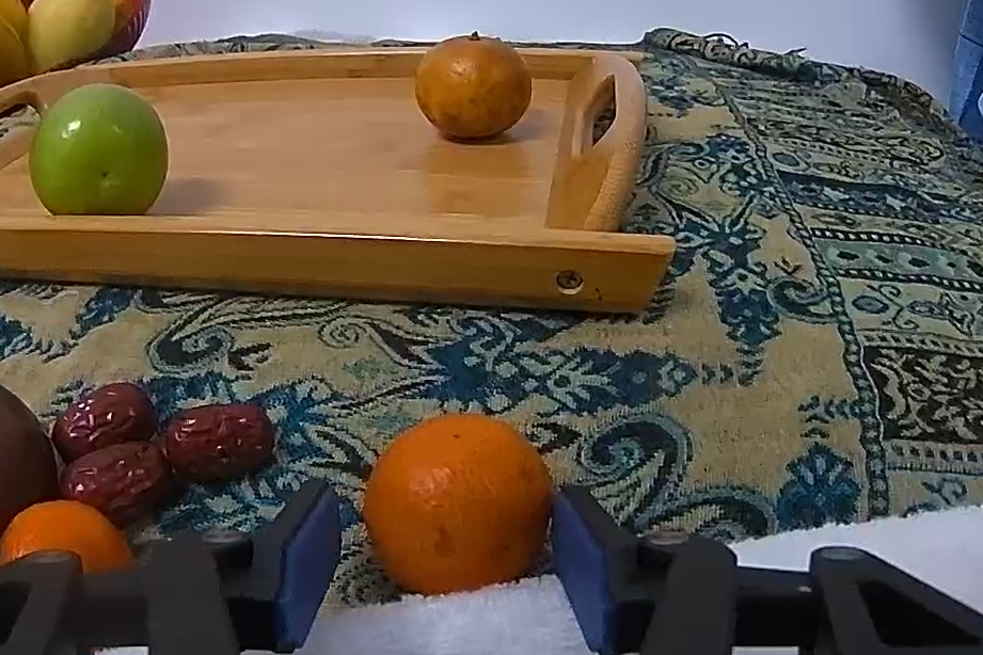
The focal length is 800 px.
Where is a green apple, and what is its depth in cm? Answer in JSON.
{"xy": [96, 155], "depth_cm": 27.7}
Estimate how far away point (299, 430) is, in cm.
22.0
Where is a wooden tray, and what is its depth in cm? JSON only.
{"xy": [310, 178], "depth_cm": 34.2}
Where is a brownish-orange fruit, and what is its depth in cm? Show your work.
Location: (470, 82)
Edge pixels: (416, 99), (530, 75)
Apparent span = sqrt((530 - 416)^2 + (99 - 75)^2) = 116 px
True span ≈ 5.4 cm
Distance = focal length * true span / apparent span = 800 * 5.4 / 116 = 37.2 cm
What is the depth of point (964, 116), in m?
0.62
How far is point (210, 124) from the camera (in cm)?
42.1
